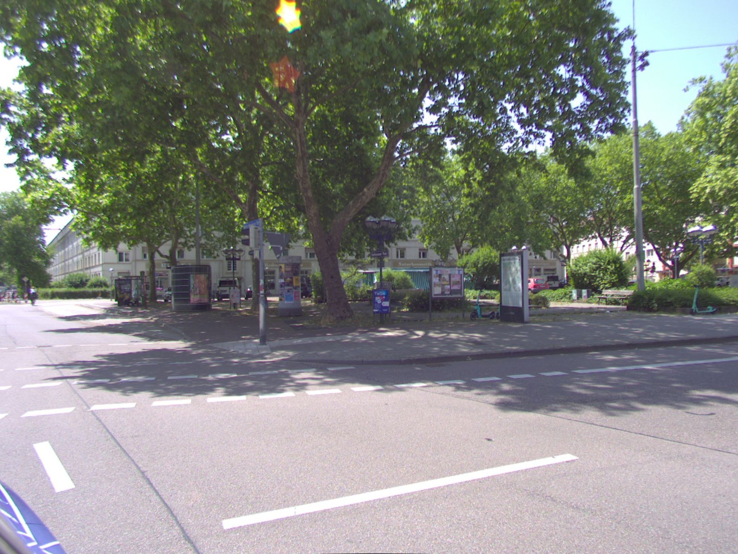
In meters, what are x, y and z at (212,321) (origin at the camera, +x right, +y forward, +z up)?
(-7.04, 20.94, -1.96)

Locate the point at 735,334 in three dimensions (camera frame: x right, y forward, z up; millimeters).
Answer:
(9950, 12308, -1526)

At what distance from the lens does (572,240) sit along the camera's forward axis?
187 feet

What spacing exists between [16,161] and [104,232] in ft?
68.8

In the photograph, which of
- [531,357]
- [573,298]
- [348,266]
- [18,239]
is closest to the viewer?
[531,357]

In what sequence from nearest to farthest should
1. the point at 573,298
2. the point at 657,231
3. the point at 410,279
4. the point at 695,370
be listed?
the point at 695,370
the point at 573,298
the point at 410,279
the point at 657,231

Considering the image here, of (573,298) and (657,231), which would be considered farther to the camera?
(657,231)

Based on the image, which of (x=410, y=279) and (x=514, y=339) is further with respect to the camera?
(x=410, y=279)

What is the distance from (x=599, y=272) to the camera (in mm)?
26397

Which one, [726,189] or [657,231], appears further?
[657,231]

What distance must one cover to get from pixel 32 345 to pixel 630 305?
23.0 m

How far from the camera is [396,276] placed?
34.6 m

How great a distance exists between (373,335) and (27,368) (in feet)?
26.5

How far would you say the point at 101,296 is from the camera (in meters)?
59.6

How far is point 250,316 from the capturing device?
22.9m

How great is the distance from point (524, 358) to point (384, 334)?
4.59 metres

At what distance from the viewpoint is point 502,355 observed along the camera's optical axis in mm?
10111

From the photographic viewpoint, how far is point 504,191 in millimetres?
22604

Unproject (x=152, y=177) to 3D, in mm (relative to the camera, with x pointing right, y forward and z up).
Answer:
(-13224, 28380, 5946)

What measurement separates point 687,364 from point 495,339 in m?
4.31

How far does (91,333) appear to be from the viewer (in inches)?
729

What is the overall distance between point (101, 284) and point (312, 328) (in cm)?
5611

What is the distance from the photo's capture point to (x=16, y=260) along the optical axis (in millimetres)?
72017
